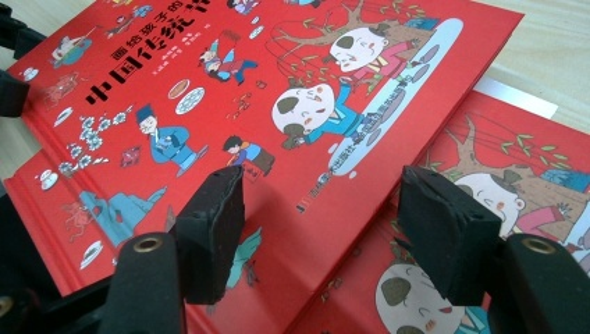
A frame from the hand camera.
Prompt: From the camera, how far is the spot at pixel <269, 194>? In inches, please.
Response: About 4.0 inches from the camera.

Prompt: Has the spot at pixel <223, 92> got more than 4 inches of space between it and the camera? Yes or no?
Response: Yes.

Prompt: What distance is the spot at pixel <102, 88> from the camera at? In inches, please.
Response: It's 6.6 inches away.

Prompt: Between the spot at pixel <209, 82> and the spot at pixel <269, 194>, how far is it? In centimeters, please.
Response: About 7.2 centimeters, straight-line.

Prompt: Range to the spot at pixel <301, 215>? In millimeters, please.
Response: It's roughly 95 millimeters from the lens.

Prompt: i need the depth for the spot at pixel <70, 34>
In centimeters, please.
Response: Maybe 20.2 centimeters.

